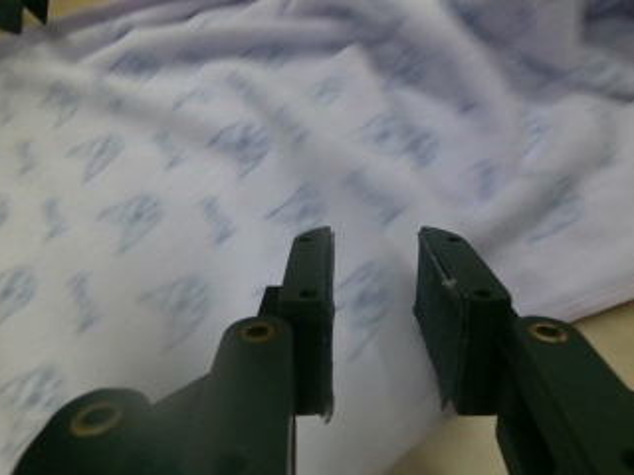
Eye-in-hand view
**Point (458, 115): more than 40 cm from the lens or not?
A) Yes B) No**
B) No

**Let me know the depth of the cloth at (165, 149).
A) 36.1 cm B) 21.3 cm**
B) 21.3 cm

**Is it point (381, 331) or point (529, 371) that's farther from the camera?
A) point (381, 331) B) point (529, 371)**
A) point (381, 331)

